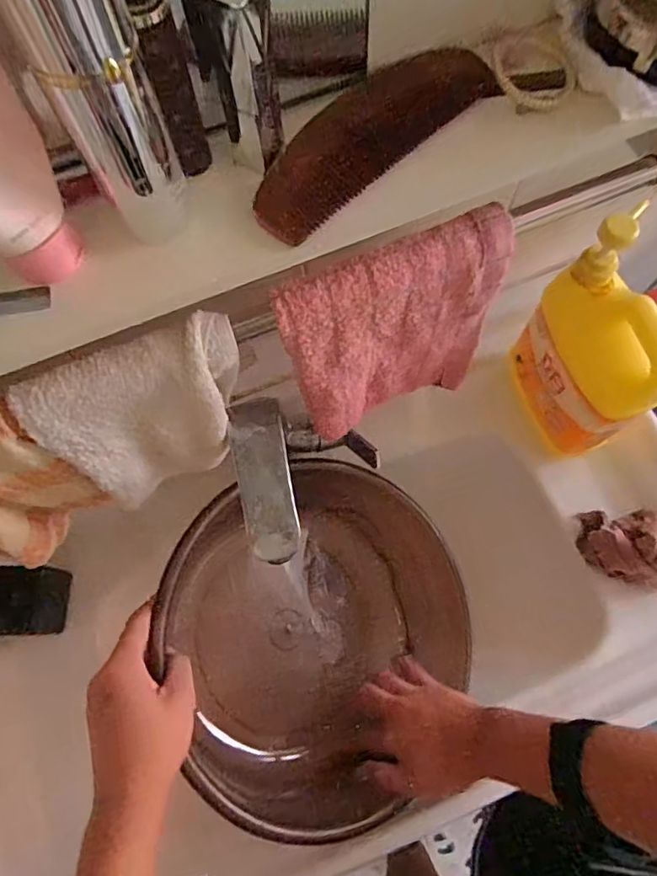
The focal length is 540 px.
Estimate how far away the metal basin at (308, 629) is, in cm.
56.9
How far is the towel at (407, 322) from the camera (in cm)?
43.2
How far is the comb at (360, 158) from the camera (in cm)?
28.4
